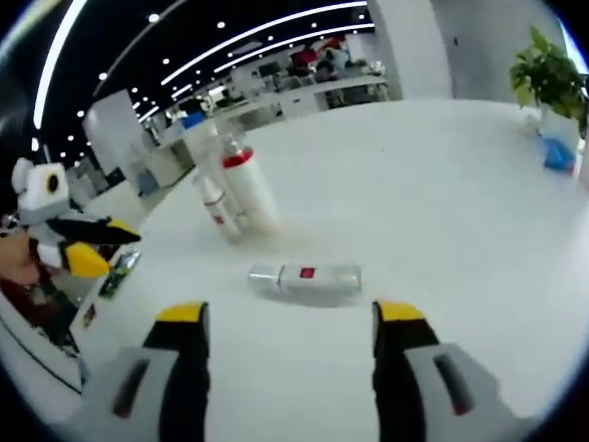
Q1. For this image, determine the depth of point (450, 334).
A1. Around 13.5 cm.

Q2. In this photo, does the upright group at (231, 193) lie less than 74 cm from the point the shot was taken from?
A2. Yep.

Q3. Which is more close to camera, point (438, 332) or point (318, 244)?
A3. Point (438, 332) sits closer.

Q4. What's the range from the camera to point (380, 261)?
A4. Maybe 23.2 cm.

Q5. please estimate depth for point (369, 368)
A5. 14.4 cm from the camera.

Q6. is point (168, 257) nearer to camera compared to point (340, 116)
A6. Yep.

